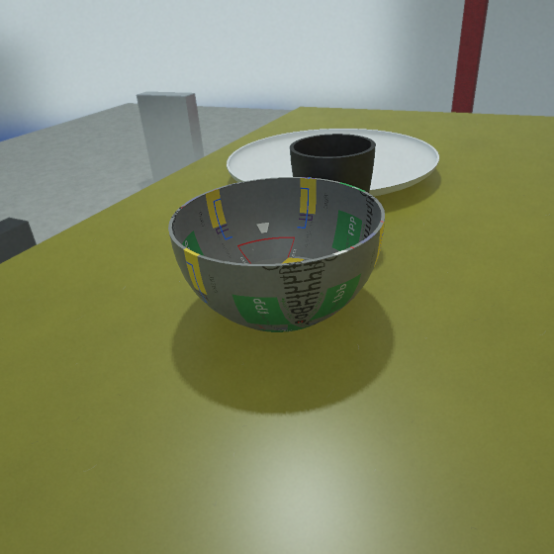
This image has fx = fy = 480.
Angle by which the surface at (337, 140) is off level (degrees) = 88
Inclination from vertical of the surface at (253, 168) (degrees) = 76
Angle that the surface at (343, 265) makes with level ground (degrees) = 88
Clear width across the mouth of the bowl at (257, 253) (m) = 0.119
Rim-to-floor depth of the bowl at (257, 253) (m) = 0.052
